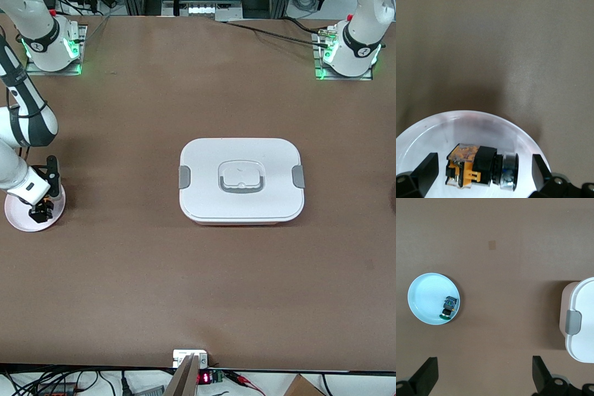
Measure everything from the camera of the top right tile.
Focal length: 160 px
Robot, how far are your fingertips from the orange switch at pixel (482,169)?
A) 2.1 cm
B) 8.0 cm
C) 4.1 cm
A
